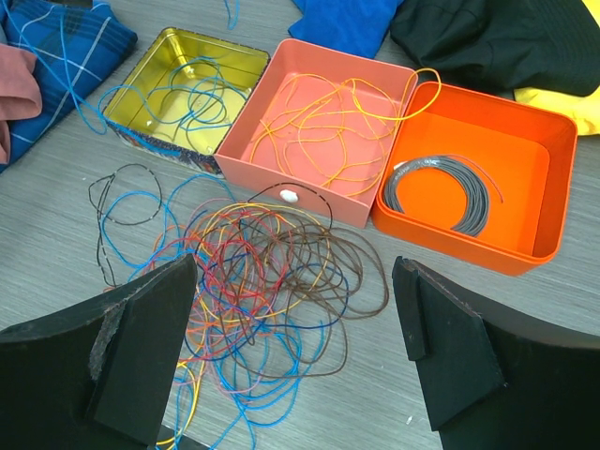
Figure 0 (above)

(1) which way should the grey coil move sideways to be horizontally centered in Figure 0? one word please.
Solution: Left.
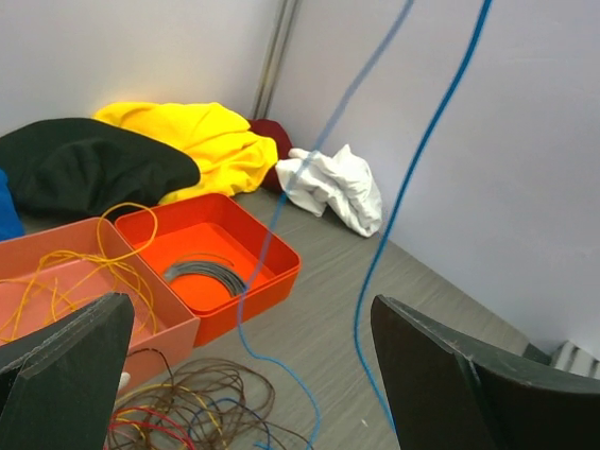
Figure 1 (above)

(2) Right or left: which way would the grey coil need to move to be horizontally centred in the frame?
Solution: Right.
